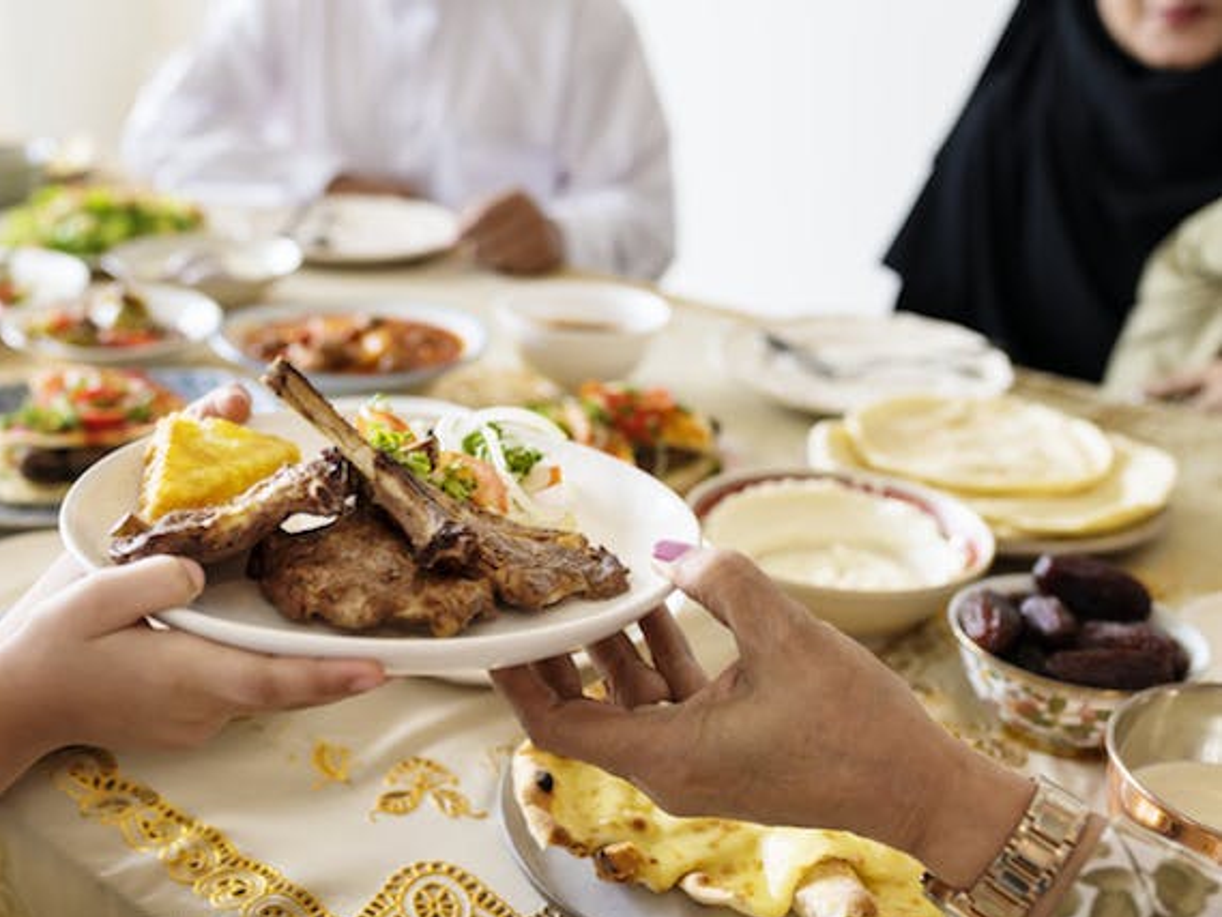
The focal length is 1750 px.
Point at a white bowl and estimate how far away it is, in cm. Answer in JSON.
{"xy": [849, 542], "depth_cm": 94.4}
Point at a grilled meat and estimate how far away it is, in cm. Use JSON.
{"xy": [462, 525], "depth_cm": 68.9}
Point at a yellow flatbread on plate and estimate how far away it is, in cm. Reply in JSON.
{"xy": [1044, 514], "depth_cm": 98.6}
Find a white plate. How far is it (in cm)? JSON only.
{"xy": [484, 645], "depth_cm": 64.7}
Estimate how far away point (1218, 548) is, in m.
1.011
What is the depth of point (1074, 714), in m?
0.798
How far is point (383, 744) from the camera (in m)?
0.814
